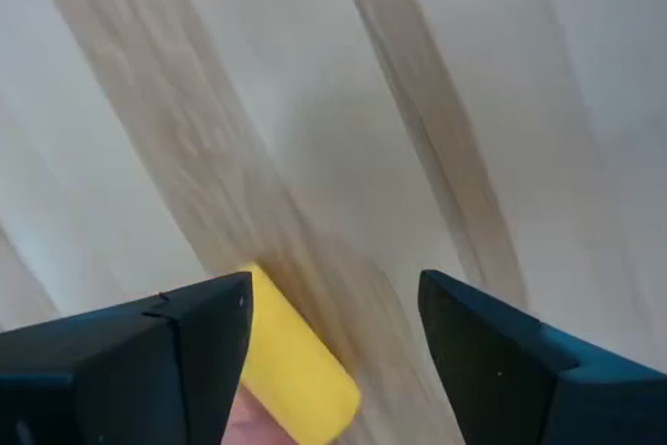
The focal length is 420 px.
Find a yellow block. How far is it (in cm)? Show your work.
Location: (297, 380)
Edge pixels: (247, 387), (312, 333)
Apparent size = √((312 - 247)² + (387 - 333)²) = 85 px
Physical size ≈ 2.6 cm
Depth = focal length · physical size / apparent size = 420 · 2.6 / 85 = 12.8 cm
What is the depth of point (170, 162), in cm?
14.4
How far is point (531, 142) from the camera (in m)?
0.11
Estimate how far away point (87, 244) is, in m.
0.17
